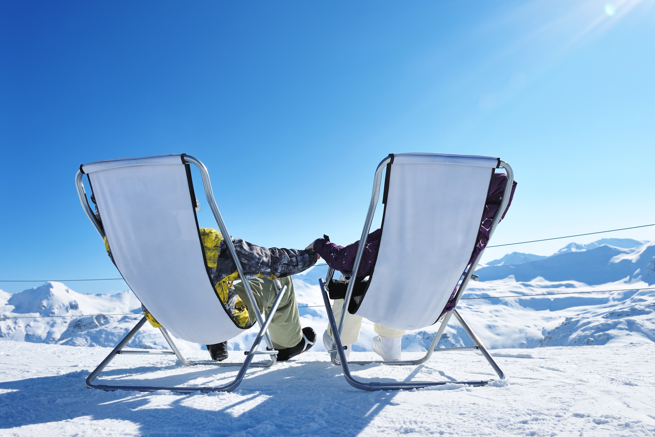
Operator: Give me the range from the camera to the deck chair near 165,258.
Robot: About 144 cm
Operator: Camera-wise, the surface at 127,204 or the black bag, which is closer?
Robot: The surface at 127,204
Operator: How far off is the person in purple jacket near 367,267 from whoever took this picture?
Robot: About 157 cm
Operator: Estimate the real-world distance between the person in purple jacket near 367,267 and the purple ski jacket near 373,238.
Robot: About 12 cm
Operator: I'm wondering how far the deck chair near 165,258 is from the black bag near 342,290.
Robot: About 73 cm
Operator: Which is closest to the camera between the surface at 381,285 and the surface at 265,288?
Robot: The surface at 381,285
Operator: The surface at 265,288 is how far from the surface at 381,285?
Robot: About 57 cm
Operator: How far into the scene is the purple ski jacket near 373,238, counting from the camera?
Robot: About 161 cm
